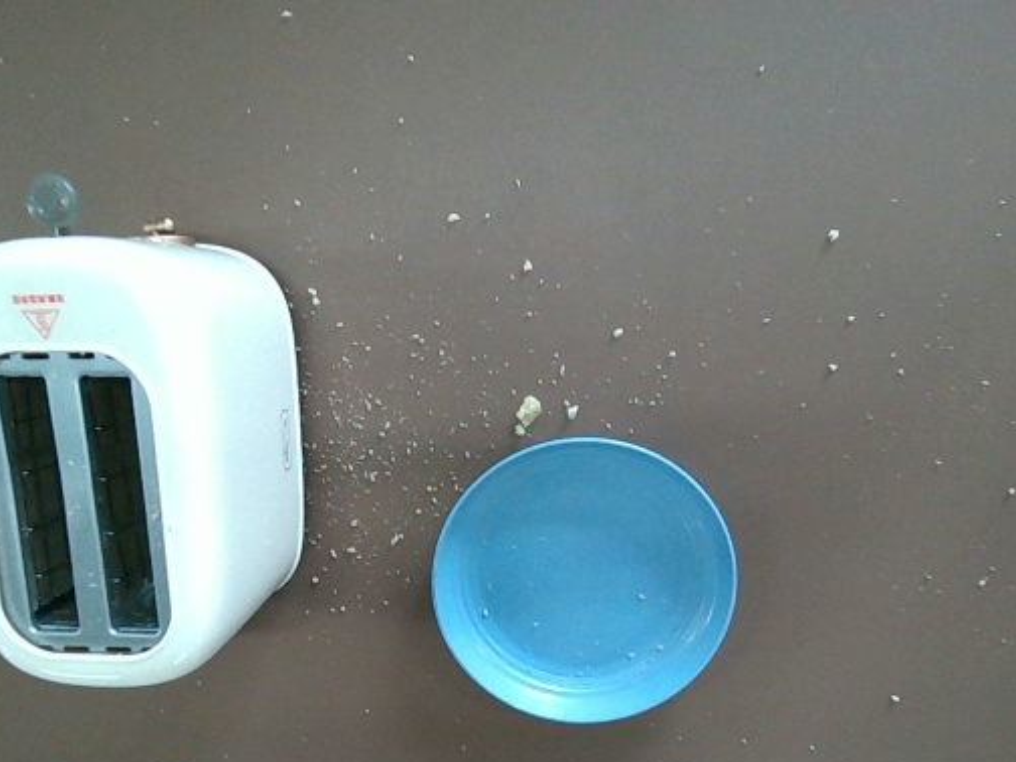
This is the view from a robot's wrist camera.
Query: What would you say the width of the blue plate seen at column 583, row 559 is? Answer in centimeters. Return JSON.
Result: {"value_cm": 19.6}
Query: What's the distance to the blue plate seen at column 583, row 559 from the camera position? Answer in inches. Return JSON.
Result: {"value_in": 20.6}
